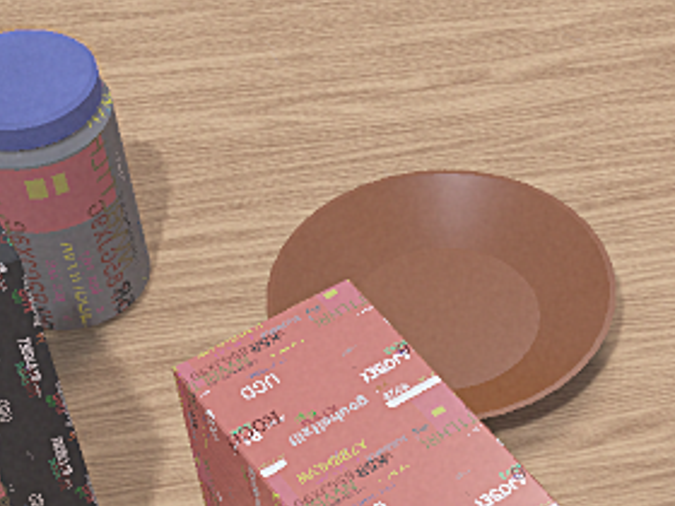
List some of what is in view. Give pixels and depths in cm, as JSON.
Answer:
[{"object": "plate", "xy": [464, 278], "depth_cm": 82.2}, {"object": "jar", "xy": [51, 169], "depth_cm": 74.9}]

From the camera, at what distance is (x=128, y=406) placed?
2.585 ft

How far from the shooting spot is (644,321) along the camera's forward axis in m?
0.80

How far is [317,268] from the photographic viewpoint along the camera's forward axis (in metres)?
0.82

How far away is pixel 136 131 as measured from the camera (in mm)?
920

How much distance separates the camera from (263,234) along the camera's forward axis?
2.817 feet
